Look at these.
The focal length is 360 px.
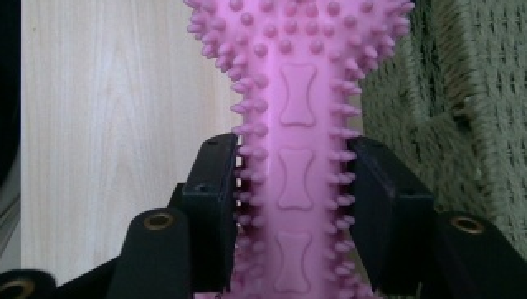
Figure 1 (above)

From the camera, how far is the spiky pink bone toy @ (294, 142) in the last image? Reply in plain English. That's 7.6 cm.
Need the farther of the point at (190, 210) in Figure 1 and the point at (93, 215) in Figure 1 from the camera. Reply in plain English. It's the point at (93, 215) in Figure 1.
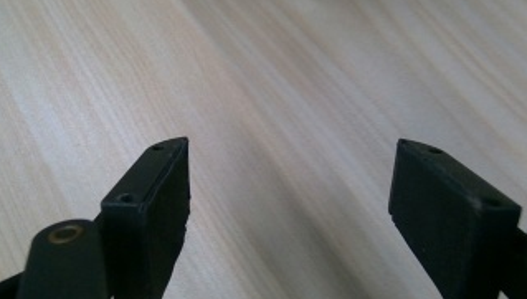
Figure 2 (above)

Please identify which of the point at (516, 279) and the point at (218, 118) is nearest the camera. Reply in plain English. The point at (516, 279) is closer.
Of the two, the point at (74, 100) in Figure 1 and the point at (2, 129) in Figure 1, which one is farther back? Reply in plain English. Farther: the point at (2, 129) in Figure 1
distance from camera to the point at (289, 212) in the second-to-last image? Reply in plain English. Around 7.5 cm.
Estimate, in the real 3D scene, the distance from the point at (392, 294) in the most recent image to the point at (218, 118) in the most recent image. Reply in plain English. They're about 8.8 cm apart.
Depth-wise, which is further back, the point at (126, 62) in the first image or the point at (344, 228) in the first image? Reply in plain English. The point at (126, 62) in the first image is more distant.
